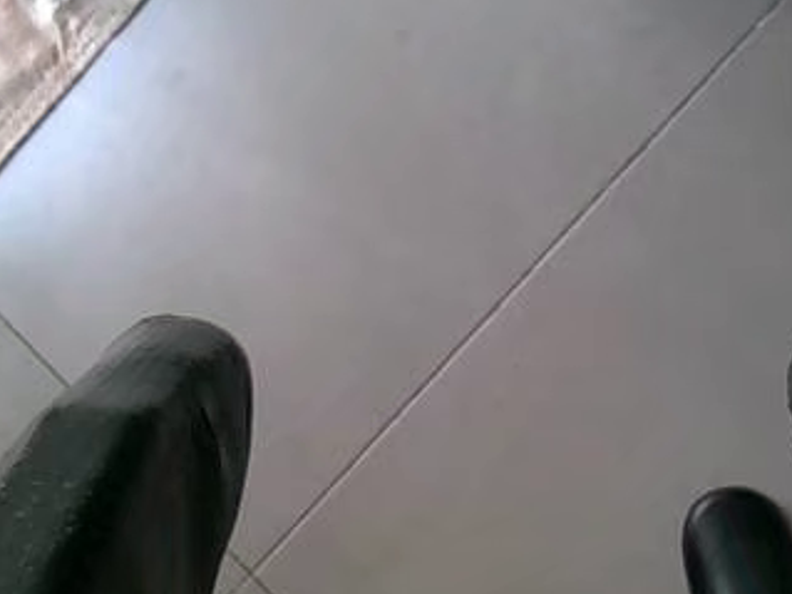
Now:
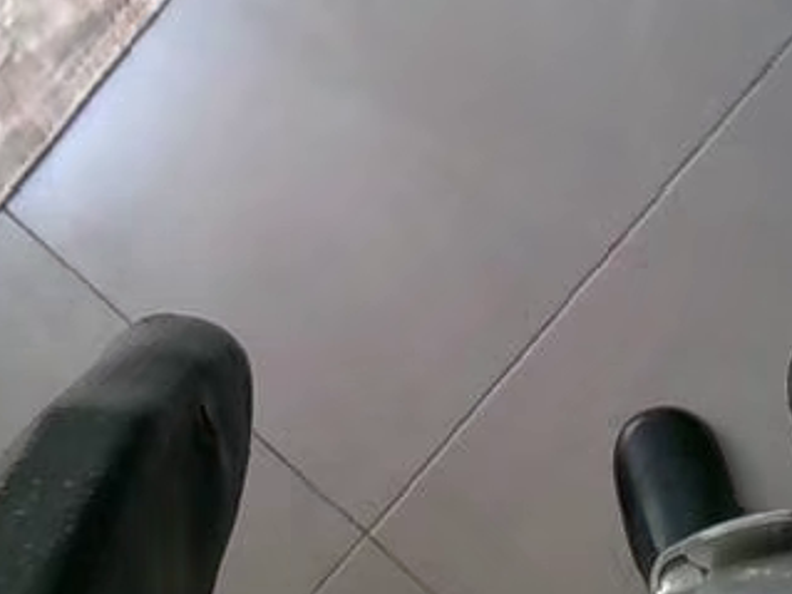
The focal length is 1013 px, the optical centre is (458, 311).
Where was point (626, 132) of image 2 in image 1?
[509, 202]
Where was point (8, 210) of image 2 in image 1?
out of view
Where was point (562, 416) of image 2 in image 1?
[439, 468]
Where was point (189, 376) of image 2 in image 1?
on the gripper
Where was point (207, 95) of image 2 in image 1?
[124, 151]
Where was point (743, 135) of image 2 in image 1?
[618, 209]
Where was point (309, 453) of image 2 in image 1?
hidden
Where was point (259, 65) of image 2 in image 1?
[173, 125]
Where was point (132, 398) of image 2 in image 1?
on the gripper
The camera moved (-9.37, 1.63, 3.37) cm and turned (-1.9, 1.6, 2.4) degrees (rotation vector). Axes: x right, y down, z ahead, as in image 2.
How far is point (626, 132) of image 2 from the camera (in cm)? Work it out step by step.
Same point in image 1: (509, 202)
Lens distortion: small
With the camera's turn undone = (509, 202) rotated by (1.9, -1.6, -2.4) degrees = (476, 167)
Disparity in x = 476 − 626 = -150 px
Pixels from centre = 476 − 458 = 18 px
Depth = (focal length × move right − pixels from centre × move ahead) ÷ disparity = (1013 × (-9.37) − 18 × 3.37) ÷ (-150) = (-9491.81 − 60.66) ÷ (-150) = -9552.47 ÷ (-150) = 63.7 cm
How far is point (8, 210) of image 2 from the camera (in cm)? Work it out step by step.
Same point in image 1: out of view, so can't triangulate
Depth by eye ≈ 68.9 cm
